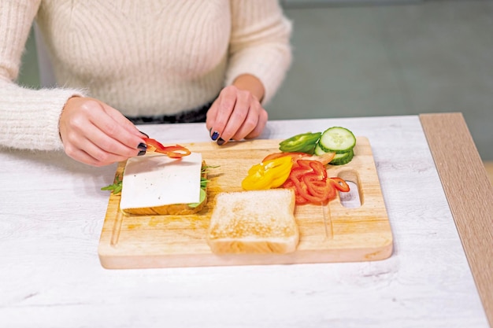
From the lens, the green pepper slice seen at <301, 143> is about 120.5 cm away.
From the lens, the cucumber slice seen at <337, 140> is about 120.1 cm away.
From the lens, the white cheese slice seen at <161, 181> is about 113.0 cm away.
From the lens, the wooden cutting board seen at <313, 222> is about 108.0 cm away.
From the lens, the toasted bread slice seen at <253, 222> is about 106.1 cm away.
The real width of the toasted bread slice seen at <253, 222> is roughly 10.1 cm.
